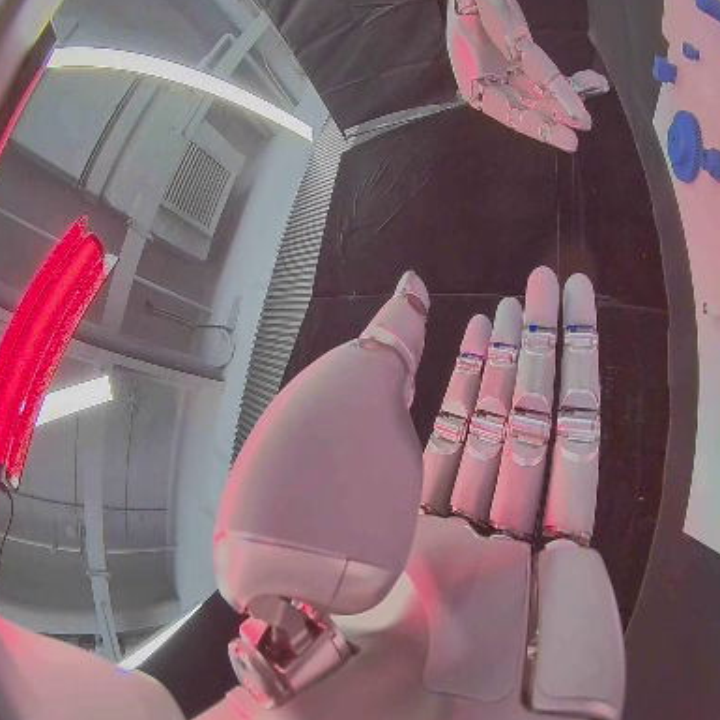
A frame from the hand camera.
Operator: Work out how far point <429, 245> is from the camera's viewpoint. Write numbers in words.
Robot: Thirty-three inches.
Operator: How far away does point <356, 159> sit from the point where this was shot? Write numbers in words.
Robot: Forty-seven inches.
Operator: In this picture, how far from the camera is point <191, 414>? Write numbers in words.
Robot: Seventy inches.
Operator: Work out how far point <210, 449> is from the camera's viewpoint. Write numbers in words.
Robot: Sixty-five inches.
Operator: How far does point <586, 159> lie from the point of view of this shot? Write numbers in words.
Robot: Twenty inches.
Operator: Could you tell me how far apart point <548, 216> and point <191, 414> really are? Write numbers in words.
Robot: Ninety-three inches.
